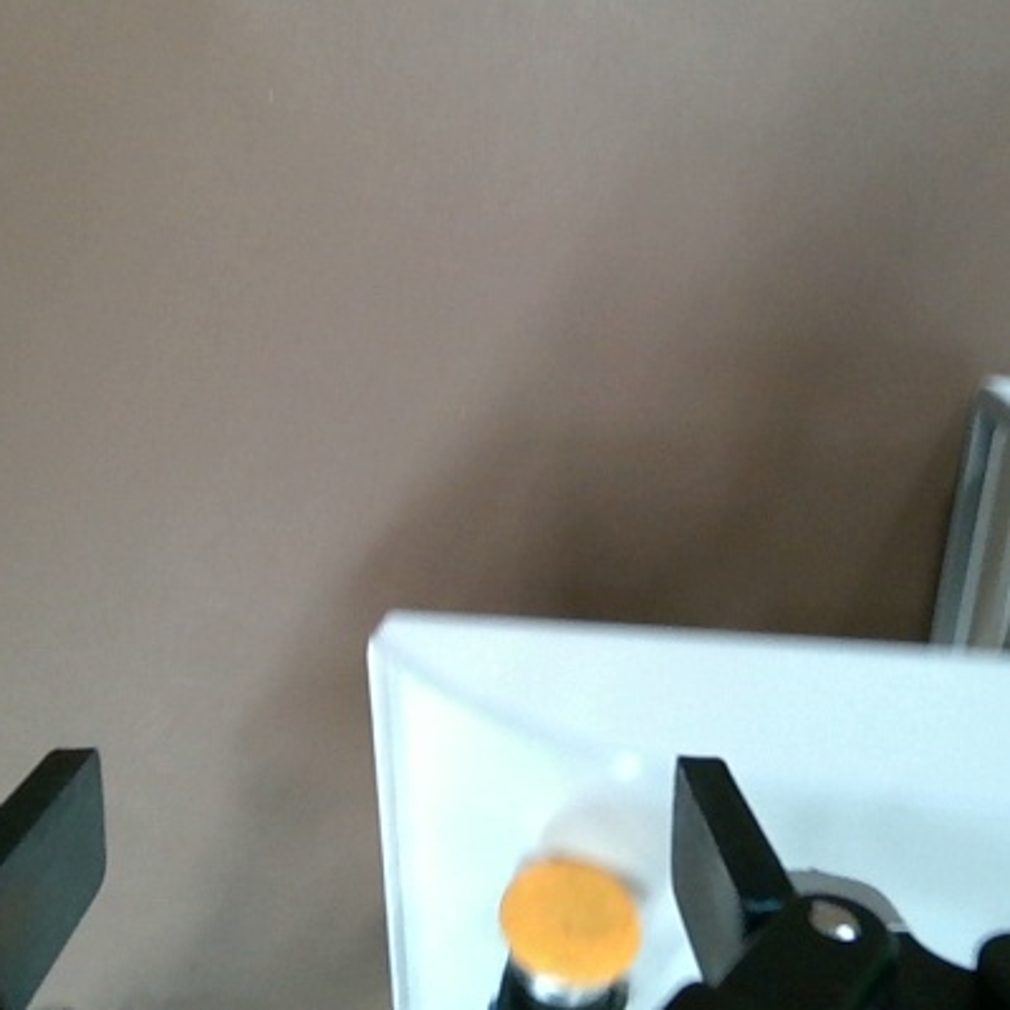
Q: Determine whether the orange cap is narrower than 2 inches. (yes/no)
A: Yes
